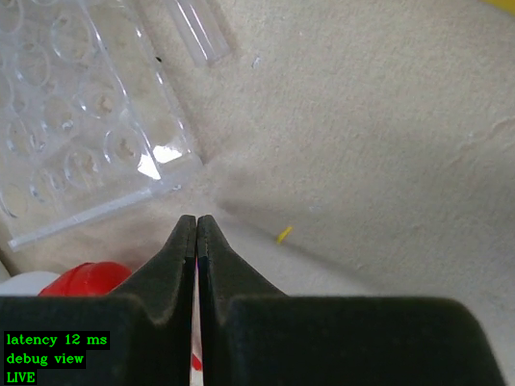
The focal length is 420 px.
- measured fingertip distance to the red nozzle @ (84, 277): 48 millimeters
